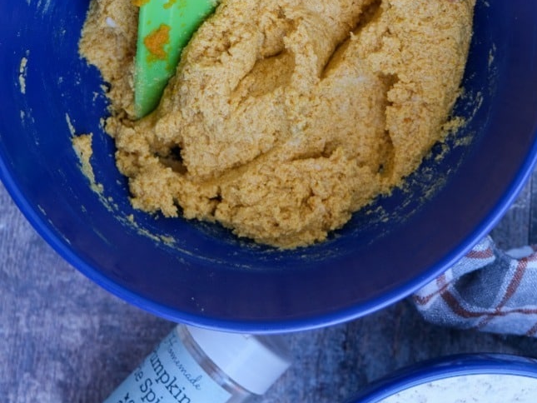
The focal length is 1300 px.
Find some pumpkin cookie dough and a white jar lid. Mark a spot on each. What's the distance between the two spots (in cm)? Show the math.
Pumpkin cookie dough: at (288, 44), depth ~ 51.8 cm
White jar lid: at (243, 356), depth ~ 54.4 cm
Gap across the image ~ 13.2 cm
Depth gap = 54.4 - 51.8 = 2.6 cm
Total distance = sqrt(gap across the image**2 + depth gap**2) = sqrt(13.2**2 + 2.6**2) = 13.5 cm
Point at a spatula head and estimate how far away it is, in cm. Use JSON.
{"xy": [170, 28], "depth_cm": 51.8}
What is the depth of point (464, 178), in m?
0.517
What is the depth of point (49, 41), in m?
0.526
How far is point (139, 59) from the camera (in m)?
0.522
